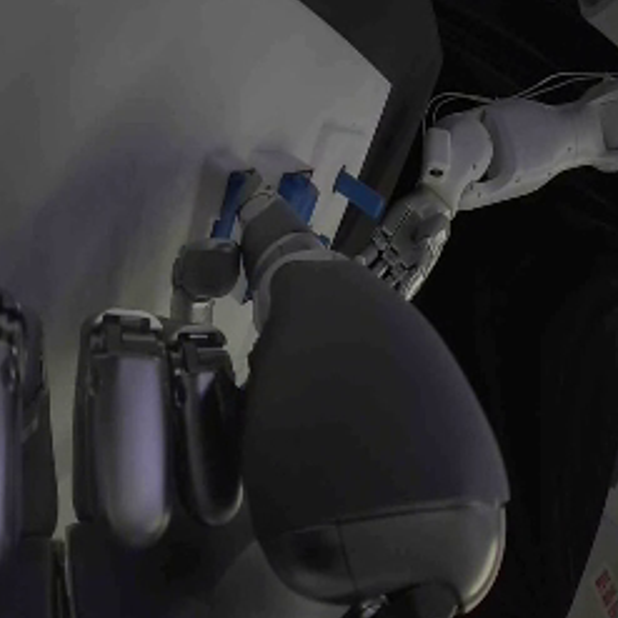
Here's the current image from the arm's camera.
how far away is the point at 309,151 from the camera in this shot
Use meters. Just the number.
0.217
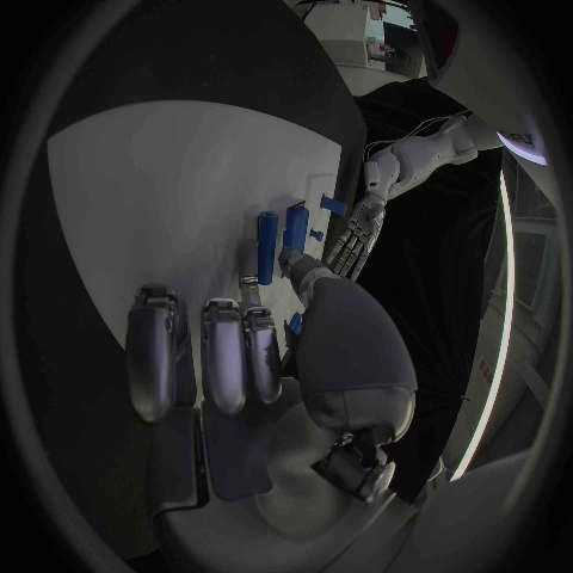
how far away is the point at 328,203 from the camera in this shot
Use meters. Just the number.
0.242
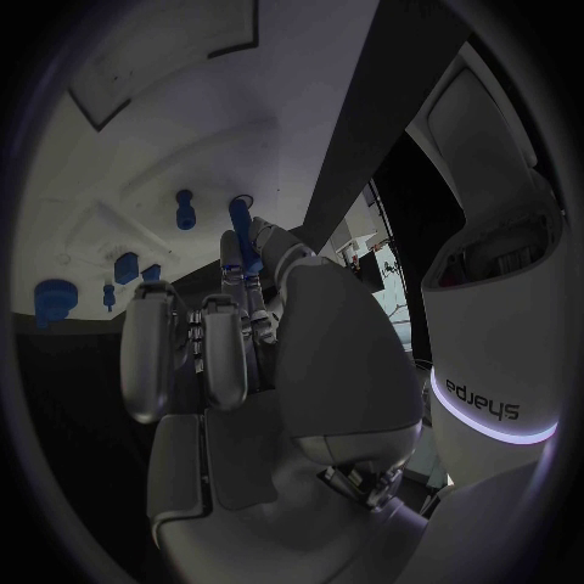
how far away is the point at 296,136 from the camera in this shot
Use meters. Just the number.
0.100
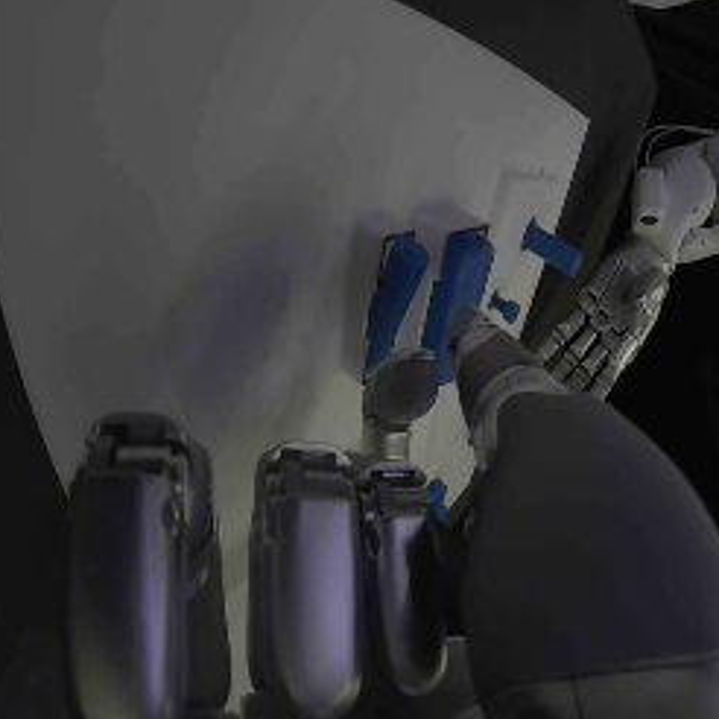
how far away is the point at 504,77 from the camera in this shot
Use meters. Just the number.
0.174
